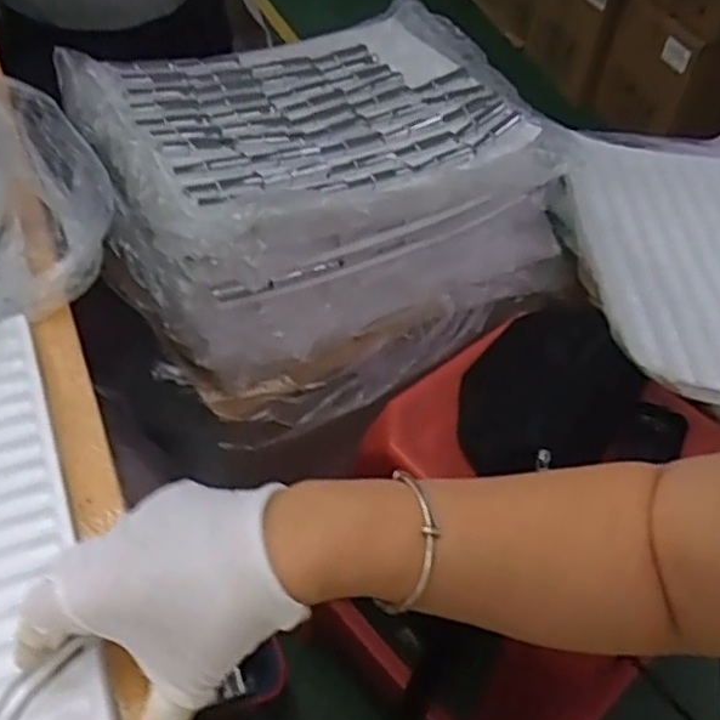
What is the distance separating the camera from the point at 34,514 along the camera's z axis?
0.415 metres

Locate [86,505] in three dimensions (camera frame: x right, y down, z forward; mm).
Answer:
(-154, 82, 421)

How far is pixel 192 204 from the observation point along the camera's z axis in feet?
2.180

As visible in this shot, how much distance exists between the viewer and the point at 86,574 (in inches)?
12.66

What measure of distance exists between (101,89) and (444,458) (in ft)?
1.697

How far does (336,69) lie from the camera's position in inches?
35.06

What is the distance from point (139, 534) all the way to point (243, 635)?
0.214 ft

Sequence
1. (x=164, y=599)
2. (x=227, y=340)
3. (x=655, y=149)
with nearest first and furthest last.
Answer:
(x=164, y=599)
(x=227, y=340)
(x=655, y=149)

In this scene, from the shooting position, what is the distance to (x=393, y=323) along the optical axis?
33.21 inches

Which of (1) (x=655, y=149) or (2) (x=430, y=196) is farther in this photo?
(1) (x=655, y=149)

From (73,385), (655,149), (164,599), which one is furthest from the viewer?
(655,149)

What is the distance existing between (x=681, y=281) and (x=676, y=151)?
25.8cm

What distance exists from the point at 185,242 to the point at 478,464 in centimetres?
33.8

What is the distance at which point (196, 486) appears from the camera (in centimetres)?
37.0

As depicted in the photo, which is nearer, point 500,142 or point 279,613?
point 279,613

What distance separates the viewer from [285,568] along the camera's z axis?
0.319 meters

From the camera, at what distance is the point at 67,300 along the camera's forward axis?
51.2 cm

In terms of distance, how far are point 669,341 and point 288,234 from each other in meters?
0.387

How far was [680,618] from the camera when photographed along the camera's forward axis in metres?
0.361

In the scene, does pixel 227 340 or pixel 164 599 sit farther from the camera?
pixel 227 340

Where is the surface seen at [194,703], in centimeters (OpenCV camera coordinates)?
(-7.2, 15.0, 32.9)

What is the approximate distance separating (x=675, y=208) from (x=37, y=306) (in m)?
0.771

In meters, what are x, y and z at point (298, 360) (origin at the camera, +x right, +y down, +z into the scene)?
(-0.063, 0.000, 0.768)
